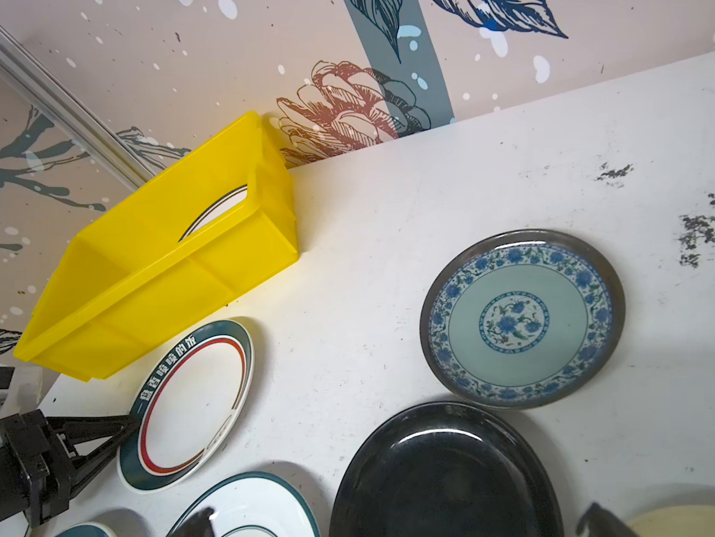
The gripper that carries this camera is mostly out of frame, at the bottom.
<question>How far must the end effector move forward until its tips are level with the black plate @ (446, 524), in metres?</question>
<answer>roughly 0.097 m</answer>
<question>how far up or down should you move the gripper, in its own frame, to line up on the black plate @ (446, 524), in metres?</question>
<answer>down 0.132 m</answer>
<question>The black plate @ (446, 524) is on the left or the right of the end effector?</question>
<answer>right</answer>
